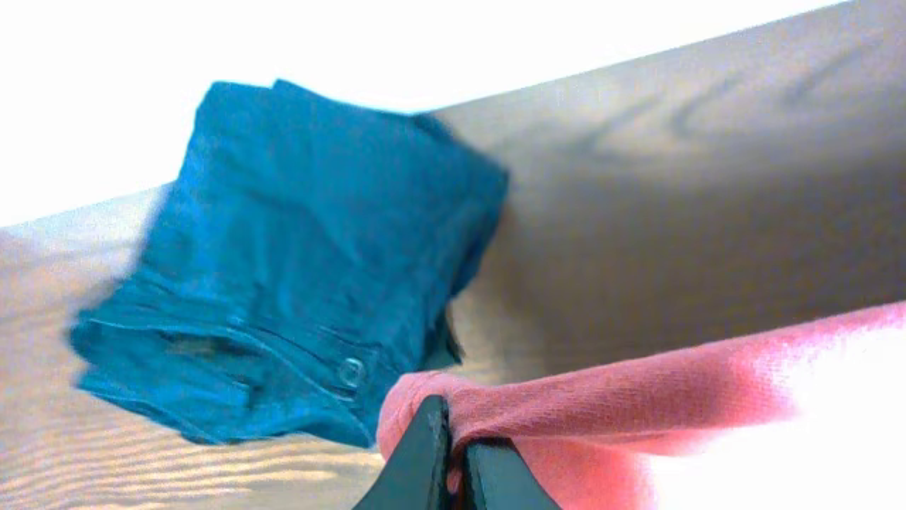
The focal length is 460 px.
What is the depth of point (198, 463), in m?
0.398
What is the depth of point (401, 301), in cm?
30.9
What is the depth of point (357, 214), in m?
0.346
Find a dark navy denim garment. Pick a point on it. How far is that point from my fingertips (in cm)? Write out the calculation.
Where the fingertips would meet: at (452, 418), depth ≈ 9.5 cm
Dark navy denim garment: at (269, 320), depth ≈ 31.1 cm
Ahead = object depth − fingertip depth = 31.1 − 9.5 = 21.6 cm
Right of the fingertips ≈ -12.6 cm
Down from the fingertips ≈ 1.1 cm
Total distance = √(ahead² + right² + down²) = √(21.6² + (-12.6)² + 1.1²) = 25.0 cm
